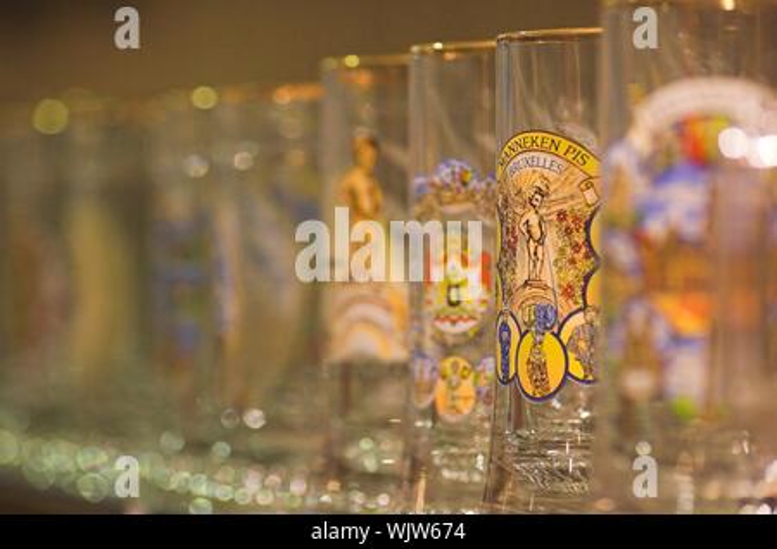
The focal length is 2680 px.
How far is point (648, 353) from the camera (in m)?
0.509
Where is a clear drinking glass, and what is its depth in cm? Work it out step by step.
Position in the image: (544, 271)
Opposite edges: (541, 510), (551, 30)
Size in the image = √((551 − 541)² + (510 − 30)²) = 480 px
Physical size ≈ 10.2 cm
Depth = focal length × physical size / size in the image = 2680 × 10.2 / 480 = 56.9 cm
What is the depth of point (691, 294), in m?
0.504
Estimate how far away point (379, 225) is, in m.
0.692
